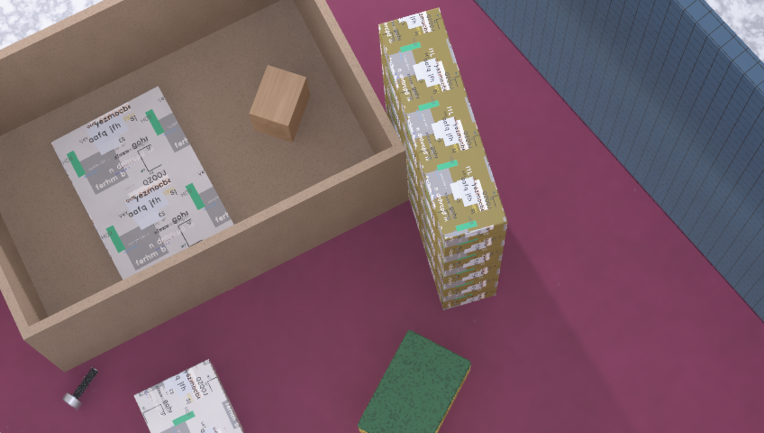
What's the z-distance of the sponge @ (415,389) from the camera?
Approx. 1.60 m.
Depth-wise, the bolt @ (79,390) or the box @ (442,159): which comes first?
The box.
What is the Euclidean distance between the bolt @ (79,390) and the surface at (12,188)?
Approx. 0.22 m.
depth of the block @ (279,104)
Approx. 1.66 m.
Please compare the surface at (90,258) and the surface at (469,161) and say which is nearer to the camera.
The surface at (469,161).
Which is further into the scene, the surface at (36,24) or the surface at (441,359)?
The surface at (36,24).
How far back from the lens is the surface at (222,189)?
Approx. 1.70 m.
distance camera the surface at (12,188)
Approx. 1.70 m.
